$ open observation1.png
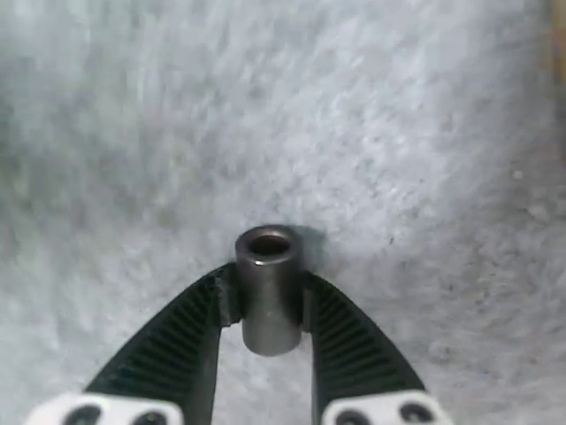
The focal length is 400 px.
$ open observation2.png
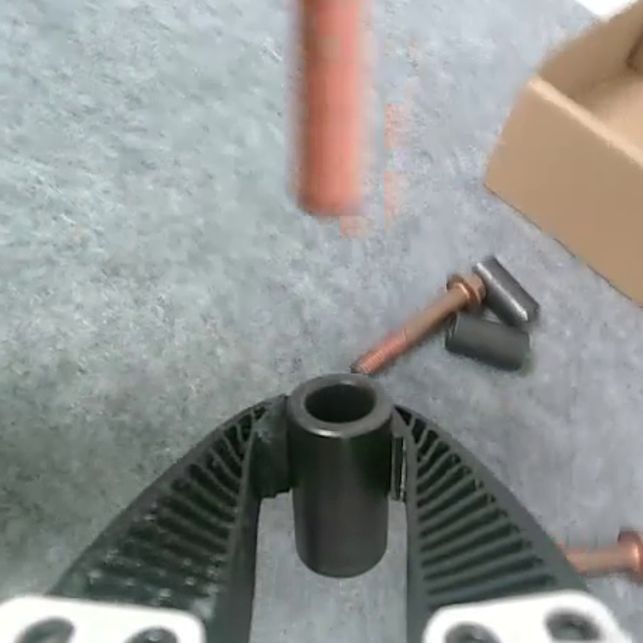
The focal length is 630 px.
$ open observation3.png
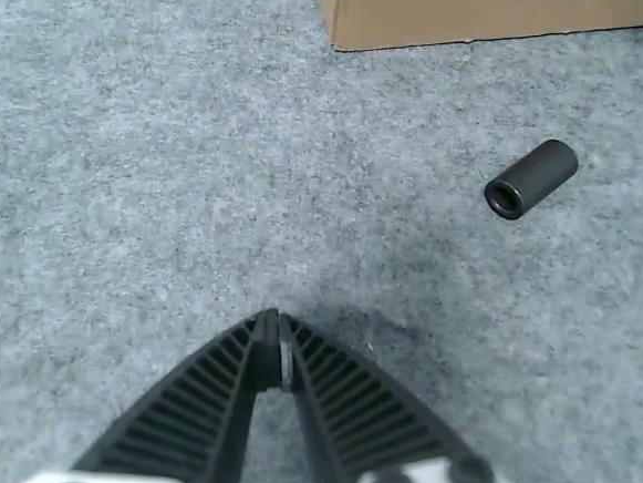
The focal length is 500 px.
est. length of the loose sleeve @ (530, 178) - 3.8 centimeters
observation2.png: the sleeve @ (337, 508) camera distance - 12.0 centimeters
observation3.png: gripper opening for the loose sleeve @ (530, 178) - 1.7 centimeters
